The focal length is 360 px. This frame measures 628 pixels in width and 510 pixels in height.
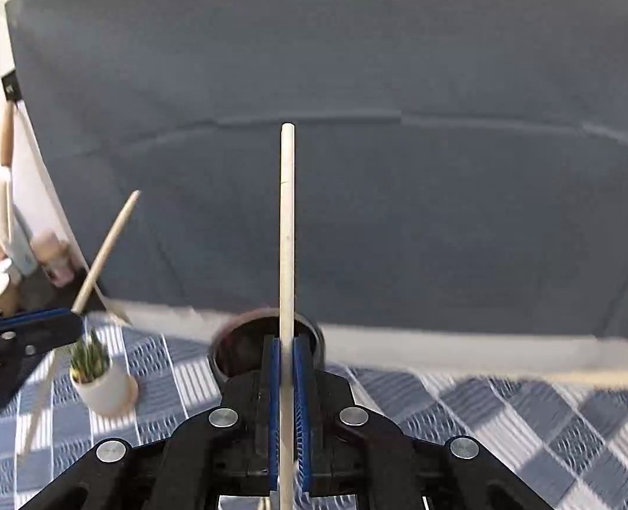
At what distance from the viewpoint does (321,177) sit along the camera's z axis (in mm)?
409

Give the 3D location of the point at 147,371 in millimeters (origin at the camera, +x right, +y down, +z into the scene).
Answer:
(-252, 181, 493)

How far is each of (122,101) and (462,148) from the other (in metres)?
0.424

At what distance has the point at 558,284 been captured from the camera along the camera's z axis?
41.0 cm

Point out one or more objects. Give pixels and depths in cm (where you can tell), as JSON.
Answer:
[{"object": "small potted cactus", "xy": [98, 373], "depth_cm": 39.3}, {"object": "pale chopstick", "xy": [288, 231]}]

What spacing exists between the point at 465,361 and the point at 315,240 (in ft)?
0.945

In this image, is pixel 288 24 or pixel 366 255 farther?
pixel 366 255

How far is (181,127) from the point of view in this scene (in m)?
0.408

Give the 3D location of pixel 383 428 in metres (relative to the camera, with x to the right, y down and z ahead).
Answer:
(0.017, 0.041, 0.078)

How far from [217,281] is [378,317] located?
0.250 meters

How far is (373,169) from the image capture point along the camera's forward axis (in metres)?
0.389

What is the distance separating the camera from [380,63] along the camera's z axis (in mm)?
323

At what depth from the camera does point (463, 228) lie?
404 mm

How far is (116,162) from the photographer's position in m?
0.459

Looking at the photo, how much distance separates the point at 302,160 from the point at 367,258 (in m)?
0.149

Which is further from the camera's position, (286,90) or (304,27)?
(286,90)

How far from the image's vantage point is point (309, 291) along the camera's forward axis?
513 mm

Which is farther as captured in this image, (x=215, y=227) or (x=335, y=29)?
(x=215, y=227)
